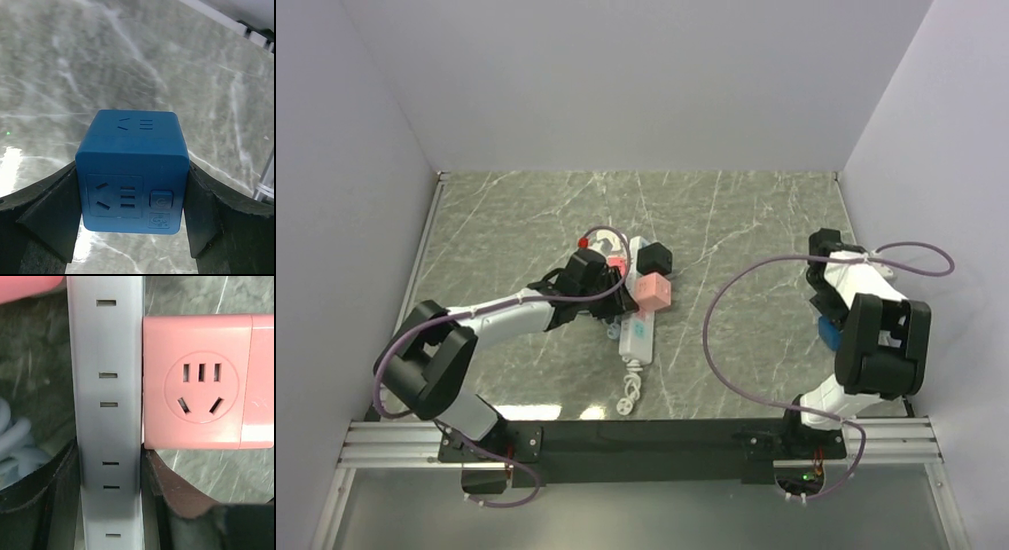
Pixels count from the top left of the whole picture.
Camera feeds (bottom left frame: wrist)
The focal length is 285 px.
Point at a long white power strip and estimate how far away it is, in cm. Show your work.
Location: (106, 384)
Opposite edges: (75, 413), (141, 413)
Size in the image = 141 - 75 = 66 px
Real size ≈ 2.9 cm
Depth = focal length · real size / size in the image = 285 · 2.9 / 66 = 12.5 cm
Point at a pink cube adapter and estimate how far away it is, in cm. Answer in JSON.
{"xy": [216, 391], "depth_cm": 11.8}
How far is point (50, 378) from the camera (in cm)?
17.8
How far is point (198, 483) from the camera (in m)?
0.306
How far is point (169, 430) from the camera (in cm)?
12.5
